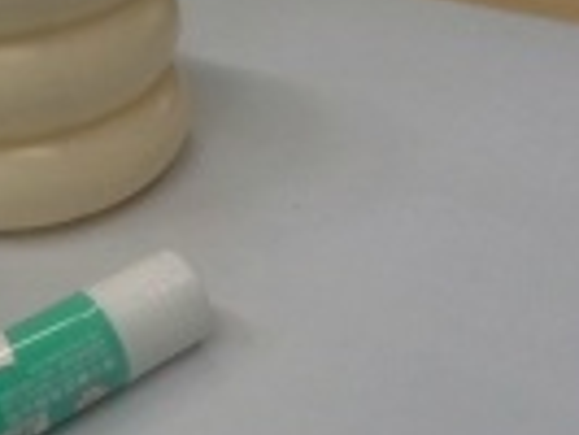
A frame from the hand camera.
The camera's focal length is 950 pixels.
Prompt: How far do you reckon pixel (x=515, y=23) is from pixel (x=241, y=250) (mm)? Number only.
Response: 190

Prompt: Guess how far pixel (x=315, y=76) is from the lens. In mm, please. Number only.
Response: 374

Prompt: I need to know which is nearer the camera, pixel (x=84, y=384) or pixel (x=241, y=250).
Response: pixel (x=84, y=384)

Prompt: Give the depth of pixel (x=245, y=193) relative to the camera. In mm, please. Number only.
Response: 308

